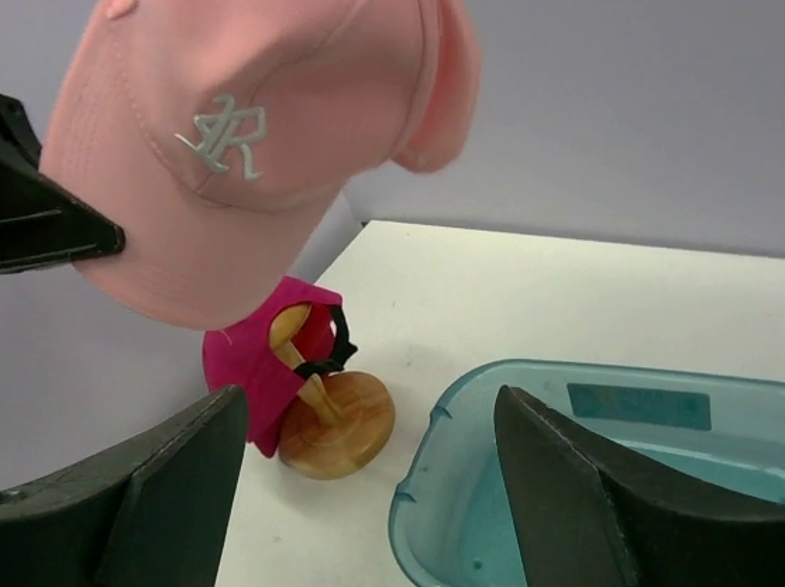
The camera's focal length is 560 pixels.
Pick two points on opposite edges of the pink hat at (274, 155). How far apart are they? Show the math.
True span ~ 22.5 cm
Edges: (42, 155), (457, 155)
Apparent span = 457 - 42 = 415 px
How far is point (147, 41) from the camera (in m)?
0.253
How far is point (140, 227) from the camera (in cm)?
29.1
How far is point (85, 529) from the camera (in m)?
0.068
